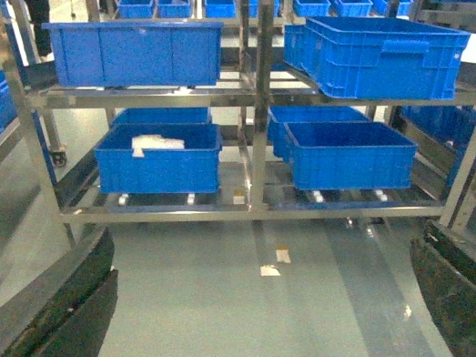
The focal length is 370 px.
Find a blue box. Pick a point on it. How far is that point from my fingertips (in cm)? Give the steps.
Where the fingertips would meet: pixel (267, 232), depth ≈ 10.0 cm
Blue box: pixel (167, 170), depth ≈ 124.7 cm
Ahead = object depth - fingertip depth = 124.7 - 10.0 = 114.7 cm
Right of the fingertips ≈ -24.1 cm
Down from the fingertips ≈ 5.2 cm
Distance = sqrt(ahead^2 + right^2 + down^2) = sqrt(114.7^2 + (-24.1)^2 + 5.2^2) = 117.3 cm
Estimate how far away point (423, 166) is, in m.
1.435
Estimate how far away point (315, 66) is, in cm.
106.2
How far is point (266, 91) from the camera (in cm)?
97.8
